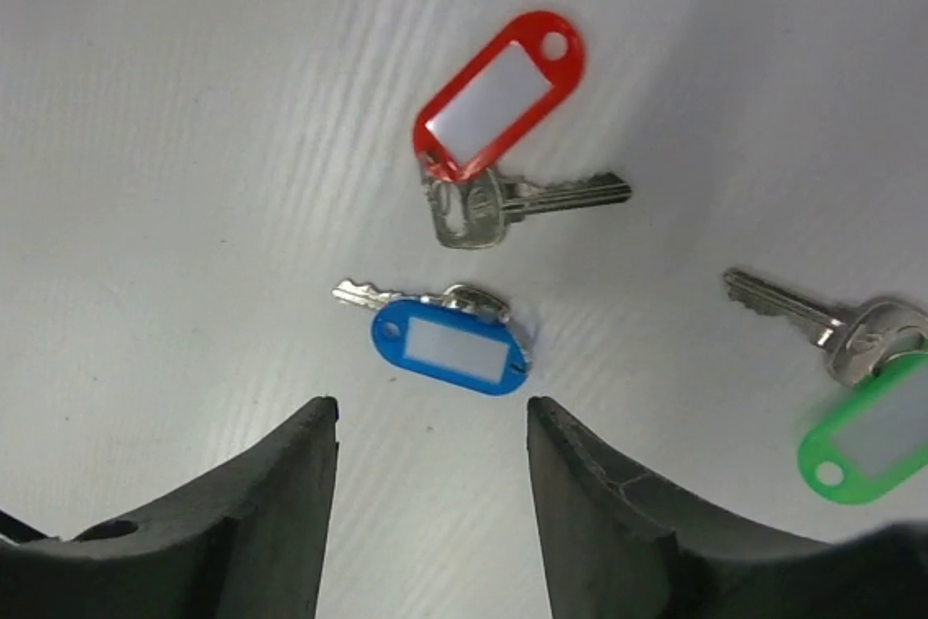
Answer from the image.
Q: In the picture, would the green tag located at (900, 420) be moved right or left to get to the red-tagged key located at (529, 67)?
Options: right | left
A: left
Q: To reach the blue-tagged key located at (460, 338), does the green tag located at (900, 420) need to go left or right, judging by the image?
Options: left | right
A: left
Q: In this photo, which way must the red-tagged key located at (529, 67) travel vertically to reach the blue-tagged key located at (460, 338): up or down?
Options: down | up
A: down
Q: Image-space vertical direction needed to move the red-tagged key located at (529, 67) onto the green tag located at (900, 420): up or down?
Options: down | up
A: down
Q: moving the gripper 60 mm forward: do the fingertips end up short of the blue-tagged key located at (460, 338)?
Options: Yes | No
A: No
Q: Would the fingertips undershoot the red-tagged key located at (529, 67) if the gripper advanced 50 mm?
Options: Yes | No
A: Yes
